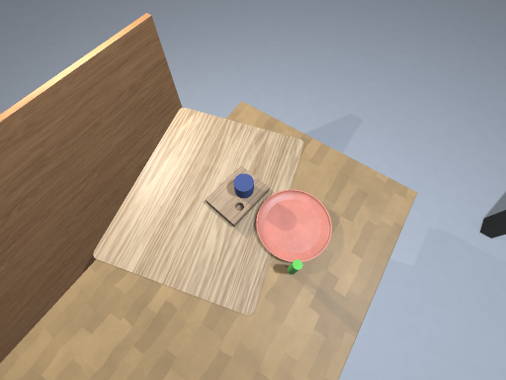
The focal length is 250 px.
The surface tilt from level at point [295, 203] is 1 degree.
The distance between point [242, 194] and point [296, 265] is 206 millimeters.
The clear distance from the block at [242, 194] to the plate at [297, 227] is 13 millimeters.
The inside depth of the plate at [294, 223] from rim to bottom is 11 millimeters.
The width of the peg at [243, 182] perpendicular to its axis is 48 millimeters.
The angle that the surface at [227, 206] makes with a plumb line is 90 degrees.
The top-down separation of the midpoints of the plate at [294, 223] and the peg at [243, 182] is 148 millimeters.
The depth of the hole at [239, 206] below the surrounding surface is 17 millimeters.
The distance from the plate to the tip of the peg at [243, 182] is 41 millimeters.
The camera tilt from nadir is 25 degrees.
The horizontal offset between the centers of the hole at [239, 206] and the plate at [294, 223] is 138 millimeters.
